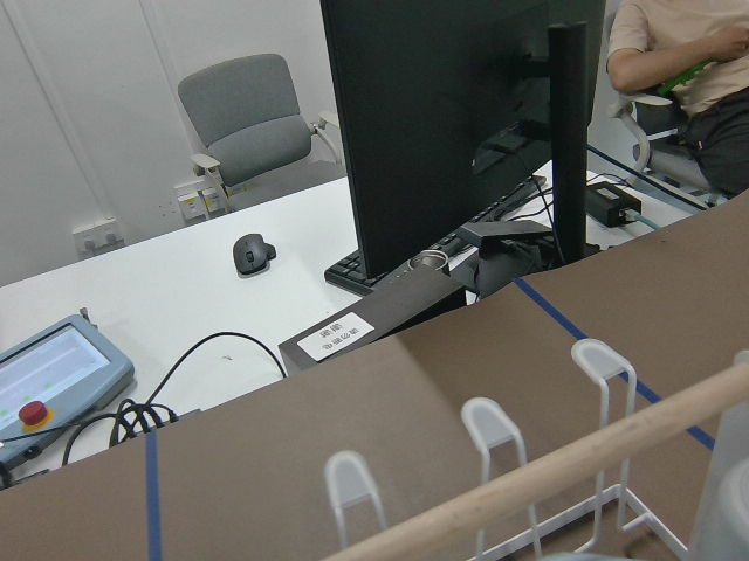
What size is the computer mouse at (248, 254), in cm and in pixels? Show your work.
Actual size: about 7.5 cm
Endpoints: (234, 259), (273, 246)
Apparent size = sqrt((273 - 234)^2 + (259 - 246)^2) = 41 px
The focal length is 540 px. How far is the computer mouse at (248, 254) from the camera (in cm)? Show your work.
Depth = focal length * actual size / apparent size = 540 * 7.5 / 41 = 98.8 cm
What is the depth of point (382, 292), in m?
0.69
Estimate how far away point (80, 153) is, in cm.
207.9
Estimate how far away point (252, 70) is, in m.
2.06
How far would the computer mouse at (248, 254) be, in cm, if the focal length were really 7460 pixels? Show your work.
Depth = focal length * actual size / apparent size = 7460 * 7.5 / 41 = 1364.6 cm
